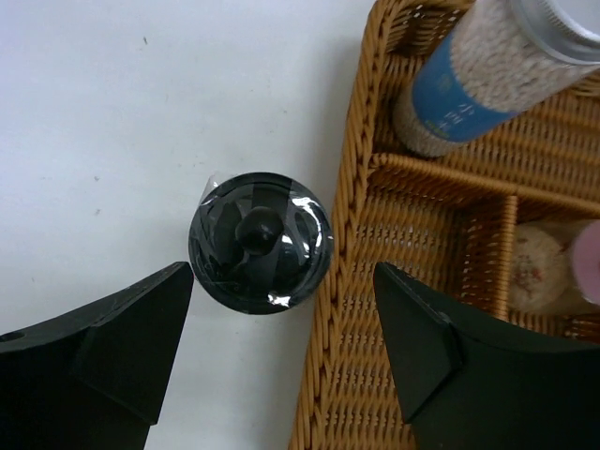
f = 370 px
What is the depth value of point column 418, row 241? 0.264 m
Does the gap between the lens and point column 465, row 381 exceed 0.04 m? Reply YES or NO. YES
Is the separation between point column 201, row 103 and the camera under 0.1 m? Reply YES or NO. NO
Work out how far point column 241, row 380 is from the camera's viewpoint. 0.252 m
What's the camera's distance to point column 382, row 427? 0.245 m
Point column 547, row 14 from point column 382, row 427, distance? 0.243 m
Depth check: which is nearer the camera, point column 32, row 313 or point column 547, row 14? Point column 547, row 14
